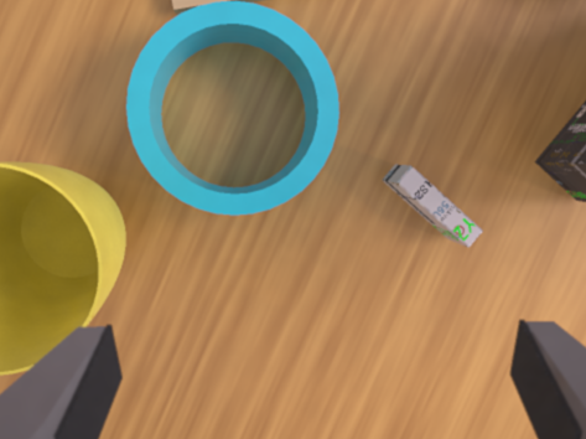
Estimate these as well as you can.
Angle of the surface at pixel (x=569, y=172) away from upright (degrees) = 0
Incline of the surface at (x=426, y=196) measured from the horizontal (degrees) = 1
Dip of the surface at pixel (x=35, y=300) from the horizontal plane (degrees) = 81
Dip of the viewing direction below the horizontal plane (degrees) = 81
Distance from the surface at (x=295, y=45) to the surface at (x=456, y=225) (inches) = 5
